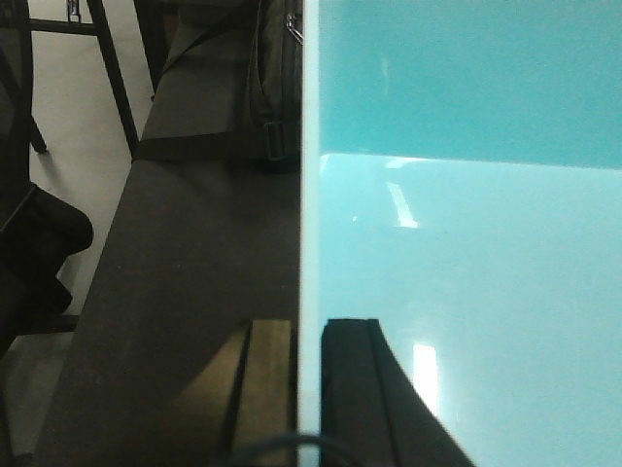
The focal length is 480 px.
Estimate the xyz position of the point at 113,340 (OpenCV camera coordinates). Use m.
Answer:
(-0.187, 0.129, 0.484)

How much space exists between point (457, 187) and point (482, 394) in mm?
91

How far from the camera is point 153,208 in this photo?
613mm

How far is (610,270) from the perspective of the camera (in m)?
0.208

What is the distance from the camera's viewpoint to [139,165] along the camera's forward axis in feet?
2.204

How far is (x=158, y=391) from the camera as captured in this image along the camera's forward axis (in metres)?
0.448

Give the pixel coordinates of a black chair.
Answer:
(39, 244)

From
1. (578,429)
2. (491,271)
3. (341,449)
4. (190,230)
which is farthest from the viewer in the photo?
(190,230)

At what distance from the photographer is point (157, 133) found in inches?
28.14

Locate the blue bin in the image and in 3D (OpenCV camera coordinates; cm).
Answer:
(466,253), at (7.3, 1.8, 20.9)

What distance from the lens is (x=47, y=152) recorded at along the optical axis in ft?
7.306

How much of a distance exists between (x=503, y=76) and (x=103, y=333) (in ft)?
1.449

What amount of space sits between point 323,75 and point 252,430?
15.6 centimetres

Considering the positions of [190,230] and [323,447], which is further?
[190,230]

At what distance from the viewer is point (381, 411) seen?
72mm

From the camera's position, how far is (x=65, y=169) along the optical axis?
2154mm

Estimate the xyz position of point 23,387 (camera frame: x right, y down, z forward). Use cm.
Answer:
(-87.2, 55.5, 152.4)

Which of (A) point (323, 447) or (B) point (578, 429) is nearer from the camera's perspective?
(A) point (323, 447)

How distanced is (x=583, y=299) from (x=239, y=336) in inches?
6.72
